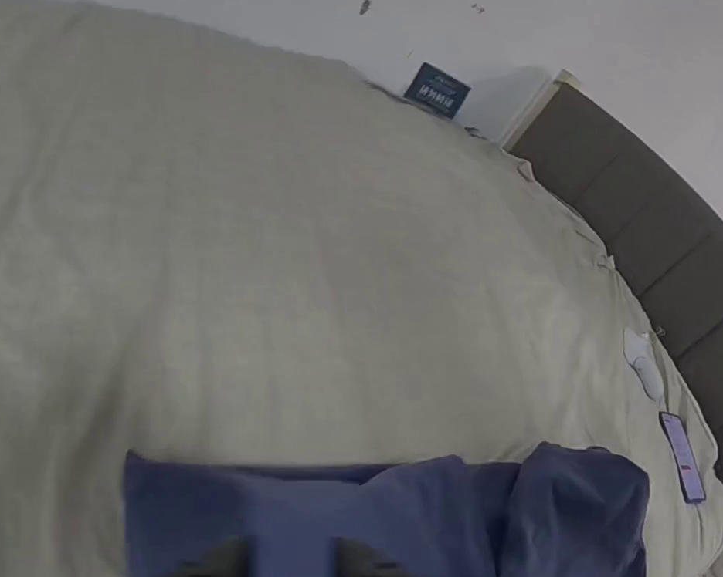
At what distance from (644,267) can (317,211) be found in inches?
30.64

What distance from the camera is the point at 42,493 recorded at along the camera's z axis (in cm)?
14.7

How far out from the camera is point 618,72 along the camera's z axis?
1241mm

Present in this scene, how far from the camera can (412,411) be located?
1.052 feet

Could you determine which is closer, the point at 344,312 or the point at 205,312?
the point at 205,312

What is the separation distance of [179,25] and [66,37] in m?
0.302

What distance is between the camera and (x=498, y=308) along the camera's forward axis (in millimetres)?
507

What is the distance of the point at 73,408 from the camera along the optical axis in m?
0.184

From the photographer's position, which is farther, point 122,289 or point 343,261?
point 343,261

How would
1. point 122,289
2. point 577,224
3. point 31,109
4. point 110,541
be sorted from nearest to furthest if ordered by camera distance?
point 110,541 < point 122,289 < point 31,109 < point 577,224

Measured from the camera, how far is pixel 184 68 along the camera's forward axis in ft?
1.806

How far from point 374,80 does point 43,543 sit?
1209 millimetres

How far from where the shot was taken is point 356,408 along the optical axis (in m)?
0.292

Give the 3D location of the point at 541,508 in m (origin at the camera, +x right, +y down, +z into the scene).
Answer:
(0.130, 0.146, 0.262)

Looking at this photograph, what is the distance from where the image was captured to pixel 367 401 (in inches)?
11.91

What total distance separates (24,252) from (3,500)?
16.1 centimetres

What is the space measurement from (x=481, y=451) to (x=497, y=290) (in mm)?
250

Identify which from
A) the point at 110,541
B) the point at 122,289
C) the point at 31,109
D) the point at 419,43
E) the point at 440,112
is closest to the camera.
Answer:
the point at 110,541

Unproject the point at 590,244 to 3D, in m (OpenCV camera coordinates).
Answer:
(0.520, -0.113, 0.919)

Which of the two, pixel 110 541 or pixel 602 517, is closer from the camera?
pixel 110 541

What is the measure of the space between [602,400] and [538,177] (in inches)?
31.13

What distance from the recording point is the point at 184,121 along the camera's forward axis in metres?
0.430

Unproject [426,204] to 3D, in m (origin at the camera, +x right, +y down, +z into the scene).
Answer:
(0.090, -0.116, 0.595)
